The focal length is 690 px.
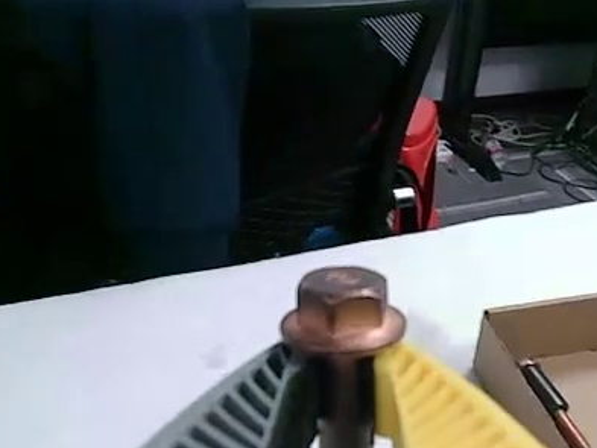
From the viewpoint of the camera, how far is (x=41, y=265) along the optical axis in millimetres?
532

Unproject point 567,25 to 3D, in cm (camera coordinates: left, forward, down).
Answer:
(-71.4, 177.8, -53.0)

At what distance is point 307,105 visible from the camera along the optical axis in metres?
0.55

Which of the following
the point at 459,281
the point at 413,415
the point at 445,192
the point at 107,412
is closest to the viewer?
the point at 413,415

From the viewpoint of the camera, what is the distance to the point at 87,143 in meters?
0.44

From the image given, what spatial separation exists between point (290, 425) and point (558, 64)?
2069 millimetres

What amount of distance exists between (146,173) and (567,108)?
1.84m

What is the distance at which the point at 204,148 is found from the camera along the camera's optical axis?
44.1cm

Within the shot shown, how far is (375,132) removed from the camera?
624mm

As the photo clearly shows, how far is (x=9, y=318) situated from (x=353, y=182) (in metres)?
0.34

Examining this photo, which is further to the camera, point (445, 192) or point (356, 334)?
point (445, 192)

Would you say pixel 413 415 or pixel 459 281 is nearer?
pixel 413 415

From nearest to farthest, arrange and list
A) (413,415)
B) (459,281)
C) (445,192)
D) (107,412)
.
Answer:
(413,415) → (107,412) → (459,281) → (445,192)

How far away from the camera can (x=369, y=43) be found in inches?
21.26

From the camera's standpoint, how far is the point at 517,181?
1.65 meters

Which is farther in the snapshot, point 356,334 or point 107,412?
point 107,412

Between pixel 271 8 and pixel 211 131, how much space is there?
90 mm

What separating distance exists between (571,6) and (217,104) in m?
1.60

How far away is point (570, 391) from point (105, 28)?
34.4 centimetres

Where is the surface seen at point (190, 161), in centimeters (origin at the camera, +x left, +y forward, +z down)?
(6.7, 44.1, -3.9)

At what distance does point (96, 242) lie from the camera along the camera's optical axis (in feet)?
1.58

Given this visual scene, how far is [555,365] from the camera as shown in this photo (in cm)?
42.3

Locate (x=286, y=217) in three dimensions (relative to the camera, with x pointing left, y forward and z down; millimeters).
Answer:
(11, 627, -6)
